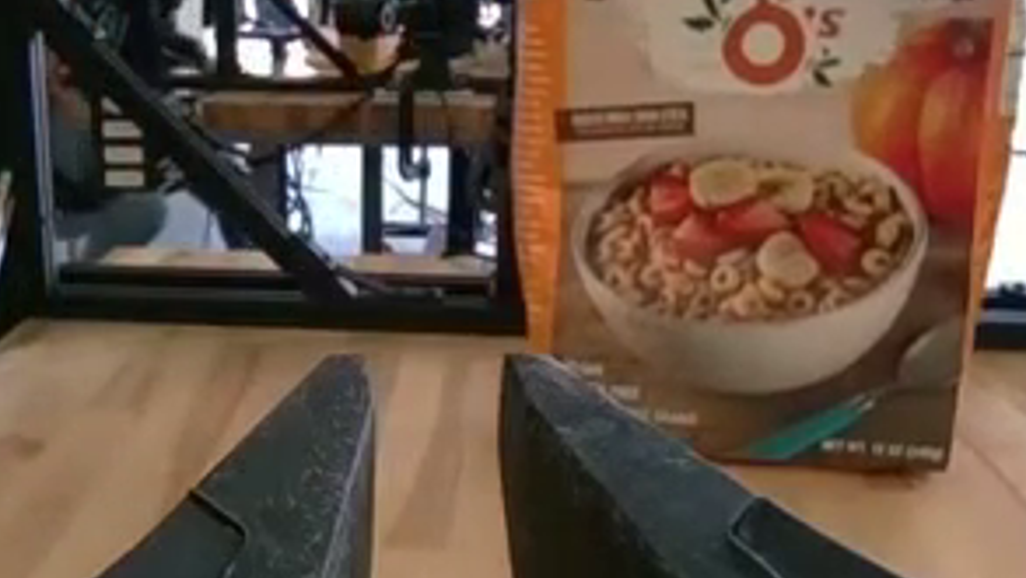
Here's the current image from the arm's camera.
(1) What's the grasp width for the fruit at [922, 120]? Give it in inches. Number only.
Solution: 2.3
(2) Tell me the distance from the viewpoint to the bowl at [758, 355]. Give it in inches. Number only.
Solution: 21.6
